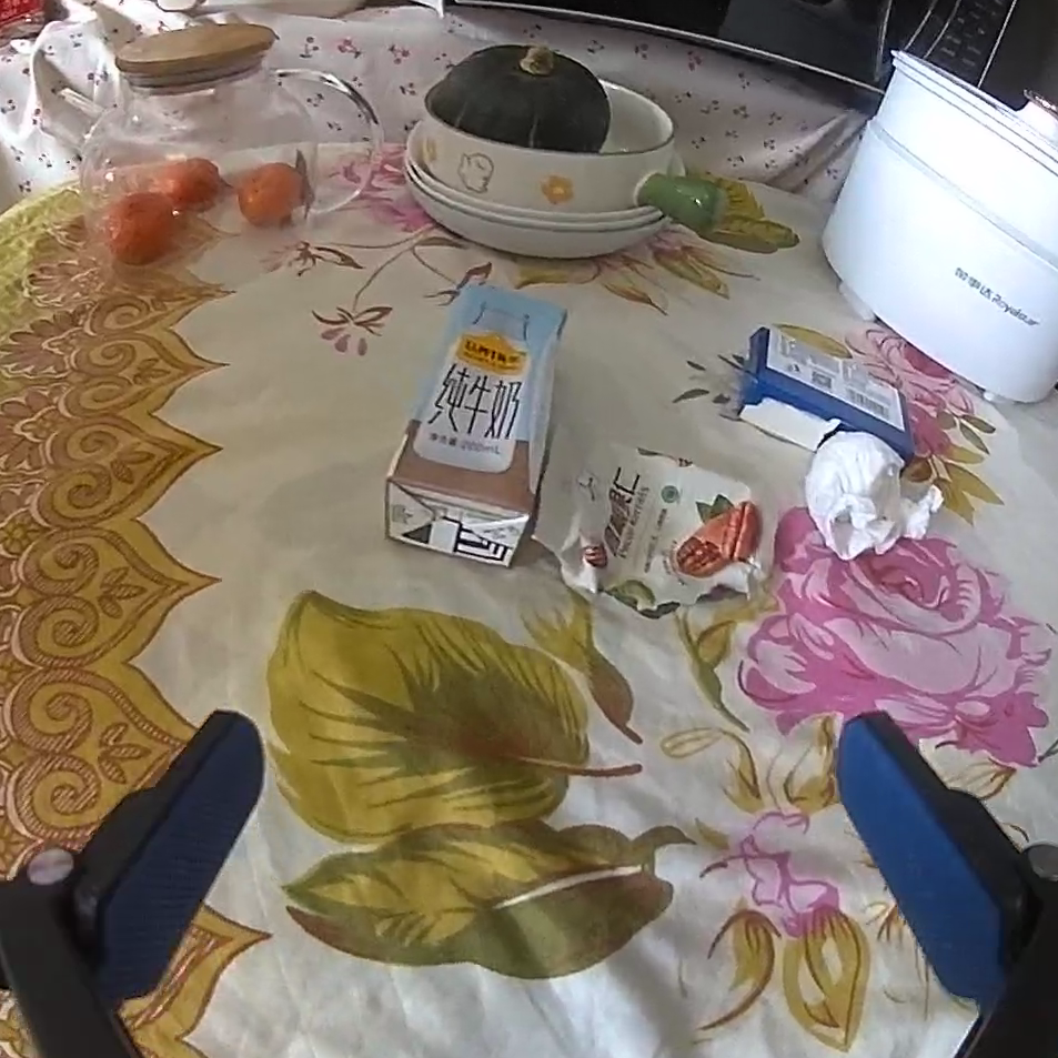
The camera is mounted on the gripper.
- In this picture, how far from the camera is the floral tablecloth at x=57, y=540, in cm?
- roughly 21.0 centimeters
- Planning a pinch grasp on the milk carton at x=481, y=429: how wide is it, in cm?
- roughly 4.7 centimeters
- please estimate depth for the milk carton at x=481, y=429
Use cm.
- roughly 23.6 centimeters
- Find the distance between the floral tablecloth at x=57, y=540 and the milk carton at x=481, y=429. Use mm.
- roughly 169 millimeters
